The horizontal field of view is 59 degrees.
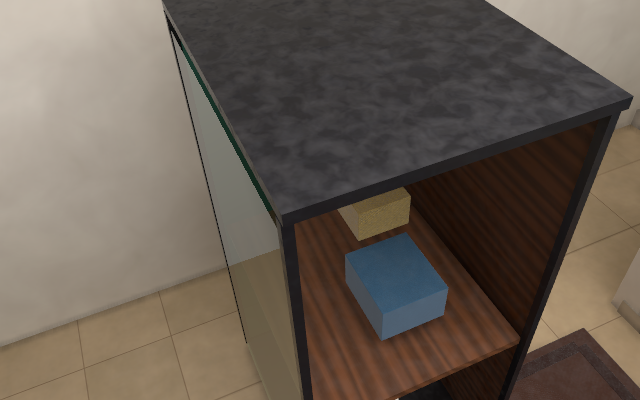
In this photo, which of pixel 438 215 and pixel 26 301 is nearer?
pixel 438 215

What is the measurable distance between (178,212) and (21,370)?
1052mm

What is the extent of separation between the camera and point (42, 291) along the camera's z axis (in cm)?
267.3

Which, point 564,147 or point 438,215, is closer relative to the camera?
point 564,147

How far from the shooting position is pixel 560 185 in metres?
1.358

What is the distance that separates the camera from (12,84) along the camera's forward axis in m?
2.021

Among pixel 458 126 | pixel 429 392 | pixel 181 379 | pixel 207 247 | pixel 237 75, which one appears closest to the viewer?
pixel 458 126

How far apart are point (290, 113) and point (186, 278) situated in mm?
2093

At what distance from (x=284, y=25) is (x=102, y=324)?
2069 millimetres

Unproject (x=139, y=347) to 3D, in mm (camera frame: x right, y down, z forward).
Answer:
(-875, 715, 2748)

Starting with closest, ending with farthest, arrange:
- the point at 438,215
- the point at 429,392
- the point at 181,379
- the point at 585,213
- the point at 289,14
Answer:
the point at 289,14 → the point at 438,215 → the point at 429,392 → the point at 181,379 → the point at 585,213

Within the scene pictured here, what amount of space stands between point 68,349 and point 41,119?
1.212 meters

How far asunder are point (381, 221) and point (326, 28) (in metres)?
0.645

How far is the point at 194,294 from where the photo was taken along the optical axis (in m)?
2.965

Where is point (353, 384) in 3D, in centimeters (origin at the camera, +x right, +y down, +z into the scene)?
(9.7, 53.6, 164.5)

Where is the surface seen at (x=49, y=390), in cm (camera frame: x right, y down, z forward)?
(-124.3, 87.6, 260.5)

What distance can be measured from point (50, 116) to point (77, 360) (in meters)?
1.228

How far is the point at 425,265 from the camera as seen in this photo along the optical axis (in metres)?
1.734

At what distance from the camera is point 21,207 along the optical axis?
2.347 m

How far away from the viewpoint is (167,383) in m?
2.604

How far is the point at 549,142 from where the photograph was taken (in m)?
1.346

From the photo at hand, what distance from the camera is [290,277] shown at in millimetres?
1042
